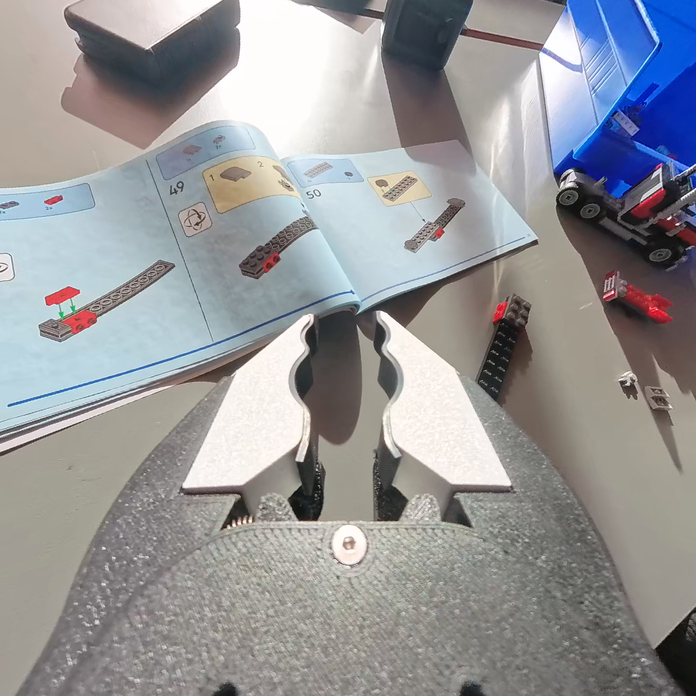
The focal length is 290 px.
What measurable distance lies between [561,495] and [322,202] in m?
0.21

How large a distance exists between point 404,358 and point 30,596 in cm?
15.8

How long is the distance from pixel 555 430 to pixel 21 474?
273 mm

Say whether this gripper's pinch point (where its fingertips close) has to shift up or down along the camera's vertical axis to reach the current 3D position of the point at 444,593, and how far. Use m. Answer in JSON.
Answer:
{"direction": "down", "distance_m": 0.054}

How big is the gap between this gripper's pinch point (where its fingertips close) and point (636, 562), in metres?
0.22

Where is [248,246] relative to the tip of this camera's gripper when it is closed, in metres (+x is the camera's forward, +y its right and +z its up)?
(0.001, -0.053, 0.037)

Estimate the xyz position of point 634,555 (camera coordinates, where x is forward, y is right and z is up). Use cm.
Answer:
(17.0, 16.7, -12.1)

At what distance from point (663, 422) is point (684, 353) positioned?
0.278 ft

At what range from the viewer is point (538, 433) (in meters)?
0.18

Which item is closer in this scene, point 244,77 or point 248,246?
point 248,246

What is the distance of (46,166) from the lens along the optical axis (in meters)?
0.17

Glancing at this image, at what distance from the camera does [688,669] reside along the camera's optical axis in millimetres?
160

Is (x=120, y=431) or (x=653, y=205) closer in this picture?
(x=120, y=431)

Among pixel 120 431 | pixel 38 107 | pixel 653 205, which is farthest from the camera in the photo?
pixel 653 205

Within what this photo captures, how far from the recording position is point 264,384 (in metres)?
0.09

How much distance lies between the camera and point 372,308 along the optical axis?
0.19m

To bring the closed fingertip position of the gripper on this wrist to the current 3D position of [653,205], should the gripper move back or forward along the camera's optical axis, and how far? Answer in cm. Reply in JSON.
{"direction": "forward", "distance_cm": 10.0}

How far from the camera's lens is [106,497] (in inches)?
4.70

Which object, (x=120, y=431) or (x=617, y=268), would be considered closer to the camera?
(x=120, y=431)

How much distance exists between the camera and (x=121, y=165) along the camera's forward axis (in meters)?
0.17

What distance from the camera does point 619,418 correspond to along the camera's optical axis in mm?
206

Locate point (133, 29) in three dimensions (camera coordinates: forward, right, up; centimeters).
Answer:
(19.3, -14.2, 21.0)

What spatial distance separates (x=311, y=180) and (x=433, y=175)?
11.4 centimetres

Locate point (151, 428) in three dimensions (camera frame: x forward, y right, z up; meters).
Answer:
(0.133, -0.089, -0.037)

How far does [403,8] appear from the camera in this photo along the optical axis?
11.05 inches

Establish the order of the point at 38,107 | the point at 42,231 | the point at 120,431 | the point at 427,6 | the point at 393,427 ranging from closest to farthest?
the point at 393,427 < the point at 120,431 < the point at 42,231 < the point at 38,107 < the point at 427,6

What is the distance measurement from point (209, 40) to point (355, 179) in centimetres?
16.3
